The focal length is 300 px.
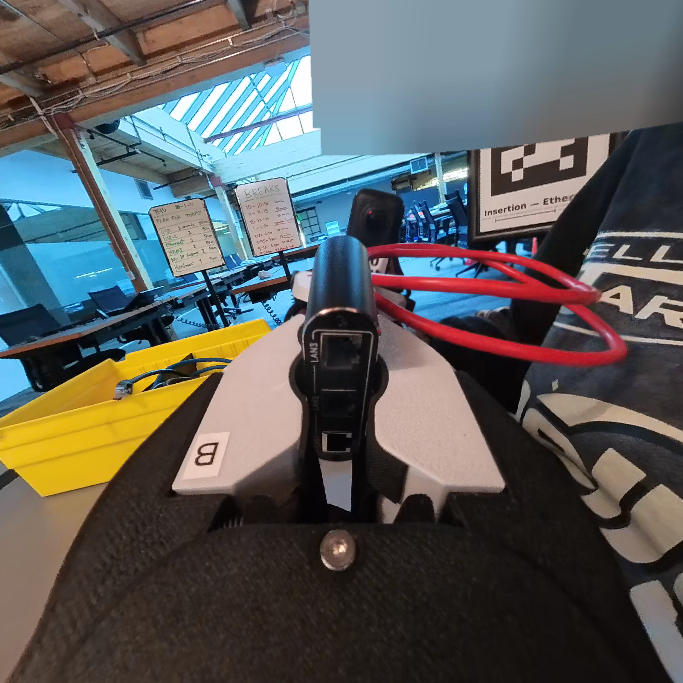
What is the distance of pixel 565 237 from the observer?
270mm

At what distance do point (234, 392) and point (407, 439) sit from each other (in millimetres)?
49

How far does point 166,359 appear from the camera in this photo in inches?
20.13

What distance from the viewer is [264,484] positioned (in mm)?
66

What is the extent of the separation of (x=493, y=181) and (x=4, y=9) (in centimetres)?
471.7

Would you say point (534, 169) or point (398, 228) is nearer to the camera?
point (398, 228)

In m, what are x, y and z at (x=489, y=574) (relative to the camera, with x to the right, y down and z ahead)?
(0.023, 0.036, 0.047)

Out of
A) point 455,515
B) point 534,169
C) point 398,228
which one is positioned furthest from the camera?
point 534,169

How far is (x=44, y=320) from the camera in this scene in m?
2.575

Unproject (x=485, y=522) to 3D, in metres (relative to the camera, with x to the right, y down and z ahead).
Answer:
(0.027, 0.034, 0.057)

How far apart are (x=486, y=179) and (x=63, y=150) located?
22.482ft

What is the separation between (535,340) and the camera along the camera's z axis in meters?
0.326

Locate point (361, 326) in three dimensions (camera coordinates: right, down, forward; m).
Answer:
(0.005, -0.004, 0.084)

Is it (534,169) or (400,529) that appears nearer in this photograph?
(400,529)

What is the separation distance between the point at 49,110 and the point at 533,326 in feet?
18.082

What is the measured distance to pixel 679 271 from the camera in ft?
0.489

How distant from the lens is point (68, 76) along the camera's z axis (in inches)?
137.25

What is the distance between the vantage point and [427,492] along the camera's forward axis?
6.3 centimetres

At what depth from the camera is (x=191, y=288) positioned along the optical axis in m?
3.681

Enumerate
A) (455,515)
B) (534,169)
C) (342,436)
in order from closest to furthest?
(455,515), (342,436), (534,169)

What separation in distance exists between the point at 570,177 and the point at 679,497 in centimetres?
60.0

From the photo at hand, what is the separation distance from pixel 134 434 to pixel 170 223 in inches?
54.78
